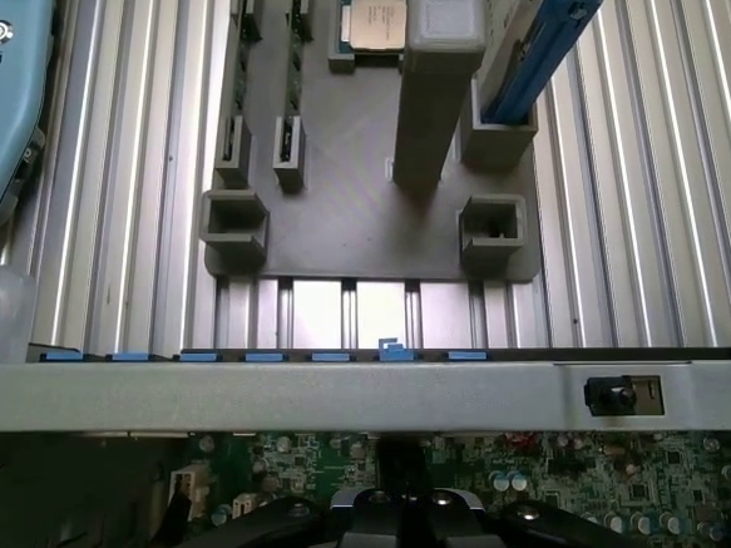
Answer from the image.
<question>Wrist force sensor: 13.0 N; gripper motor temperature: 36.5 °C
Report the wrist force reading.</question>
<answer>The wrist force sensor reads 13.0 N.</answer>
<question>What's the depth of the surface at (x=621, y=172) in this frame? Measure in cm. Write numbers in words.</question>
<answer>Thirty-three centimetres</answer>
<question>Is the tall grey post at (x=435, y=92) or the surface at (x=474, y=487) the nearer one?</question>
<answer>The tall grey post at (x=435, y=92)</answer>
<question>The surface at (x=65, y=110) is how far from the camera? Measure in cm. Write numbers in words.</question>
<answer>Thirty-four centimetres</answer>
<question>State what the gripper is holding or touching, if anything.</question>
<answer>Nothing that can be clearly seen.</answer>
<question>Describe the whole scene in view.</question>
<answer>A grey fixture with slots and upright holders sits on a ridged metal surface, with a processor-like chip and narrow strips held in it. A metal bar crosses the view in front of it, with a row of small blue pieces along its edge. Below the bar is a green circuit board crowded with components, and part of a dark gripper shows at the bottom edge.</answer>
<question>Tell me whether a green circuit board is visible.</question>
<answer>Yes, below the metal bar.</answer>
